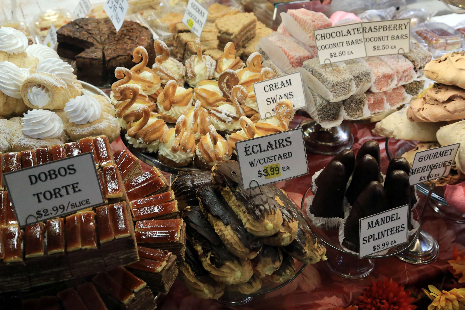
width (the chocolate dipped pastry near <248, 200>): 5.3 cm
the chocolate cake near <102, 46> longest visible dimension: 23.1 cm
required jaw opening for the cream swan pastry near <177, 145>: 6.3 cm
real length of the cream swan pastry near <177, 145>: 9.0 cm
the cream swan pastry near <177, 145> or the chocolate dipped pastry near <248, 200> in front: the chocolate dipped pastry
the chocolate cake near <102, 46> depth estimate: 129.1 cm
